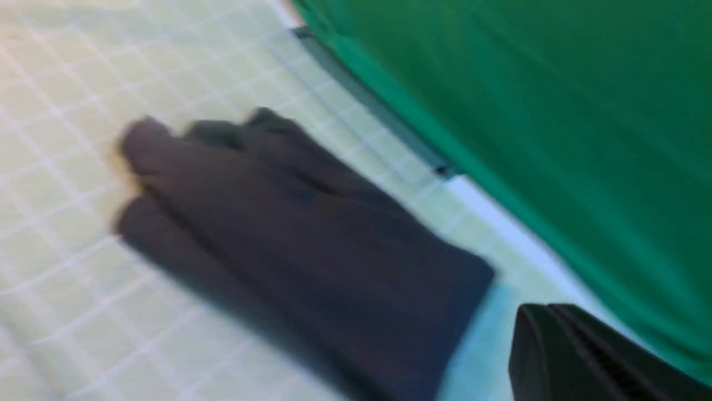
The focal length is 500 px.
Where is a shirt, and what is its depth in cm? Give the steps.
Pixel: (312, 239)
Edge pixels: (128, 128), (454, 350)
Size in the image = √((454 − 128)² + (350 − 128)²) = 394 px
True size ≈ 39.3 cm
Depth = focal length × true size ÷ size in the image = 500 × 39.3 ÷ 394 = 49.9 cm
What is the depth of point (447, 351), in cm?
43.0
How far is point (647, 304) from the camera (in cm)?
60.7
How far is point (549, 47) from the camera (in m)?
0.563
